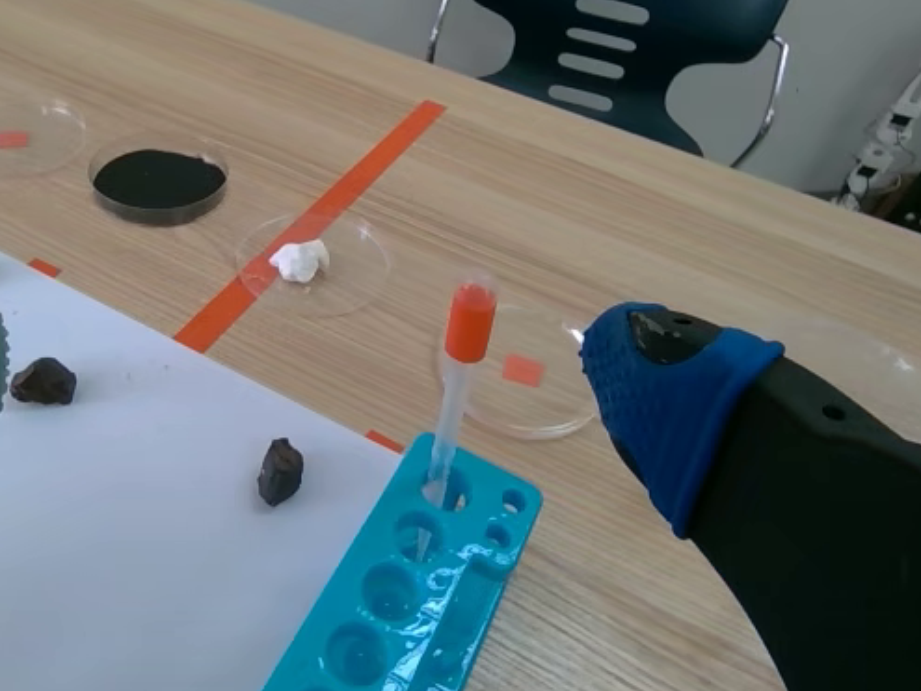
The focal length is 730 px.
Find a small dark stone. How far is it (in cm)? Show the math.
Location: (281, 475)
Edge pixels: (271, 505), (290, 444)
Size in pixels = sqrt((290 - 271)^2 + (505 - 444)^2) = 64 px
Actual size: about 2.7 cm
Distance = focal length * actual size / size in pixels = 730 * 2.7 / 64 = 30.8 cm
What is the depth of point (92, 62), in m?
0.58
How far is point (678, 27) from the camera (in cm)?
110.0
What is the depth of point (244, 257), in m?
0.44
